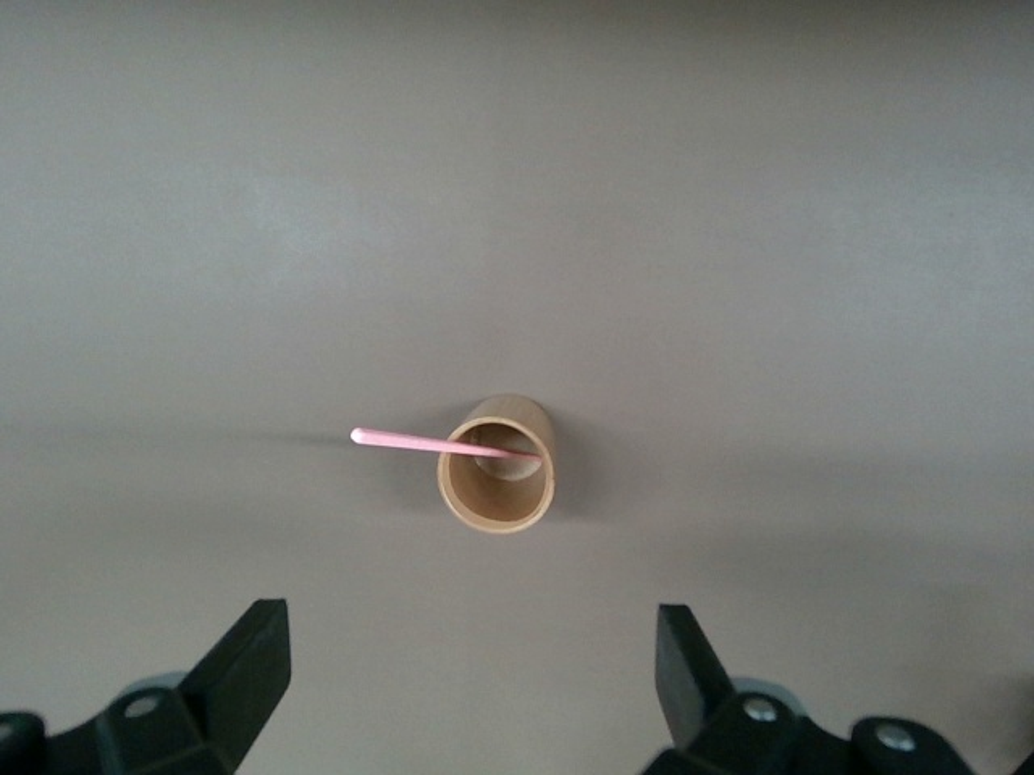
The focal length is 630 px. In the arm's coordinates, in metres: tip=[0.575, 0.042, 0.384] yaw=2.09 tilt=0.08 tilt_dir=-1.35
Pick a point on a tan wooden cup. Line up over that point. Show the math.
Tan wooden cup: pixel (496, 493)
Where the gripper would land: (530, 439)
Error right in the picture ≈ -0.031 m
Error up in the picture ≈ -0.056 m
Picture right, in the arm's axes = (cos(yaw), sin(yaw)) = (cos(2.09), sin(2.09)) = (-0.496, 0.868)
Picture up, in the arm's axes = (-sin(yaw), cos(yaw)) = (-0.868, -0.496)
Move = error right × picture right + error up × picture up = -0.031 × (-0.496, 0.868) + (-0.056) × (-0.868, -0.496) = (0.064, 0.001) m
Goal = tip + move = (0.575, 0.042) + (0.064, 0.001) = (0.639, 0.043) m
Length of the move = √(0.064² + 0.001²) = 0.064 m
Lined up already (within 0.02 m)? 0.064 ≥ 0.02, so no
